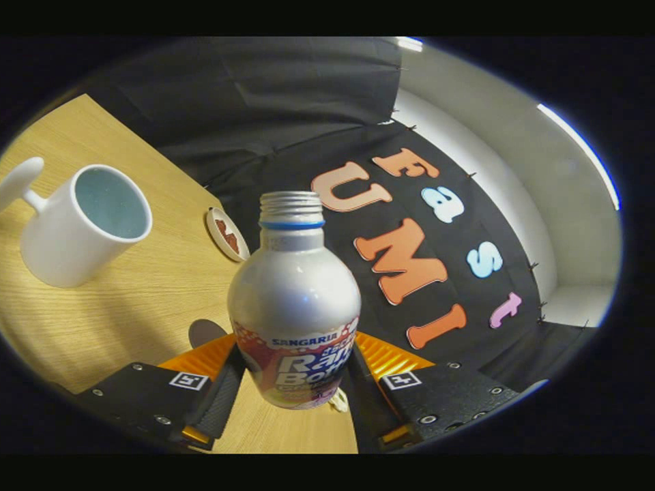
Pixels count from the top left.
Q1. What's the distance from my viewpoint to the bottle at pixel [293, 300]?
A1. Around 83 mm

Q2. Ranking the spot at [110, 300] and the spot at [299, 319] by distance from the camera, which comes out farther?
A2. The spot at [110, 300]

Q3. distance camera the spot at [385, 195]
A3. Around 856 mm

